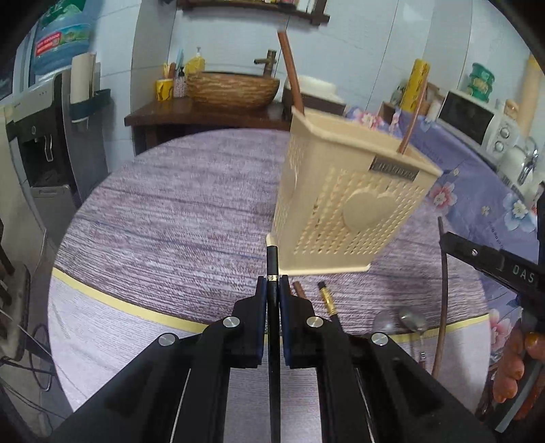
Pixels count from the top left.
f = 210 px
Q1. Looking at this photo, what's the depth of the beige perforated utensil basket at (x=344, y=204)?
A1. 157 mm

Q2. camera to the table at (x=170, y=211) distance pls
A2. 254 mm

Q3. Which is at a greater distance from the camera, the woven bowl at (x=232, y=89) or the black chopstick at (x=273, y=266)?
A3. The woven bowl

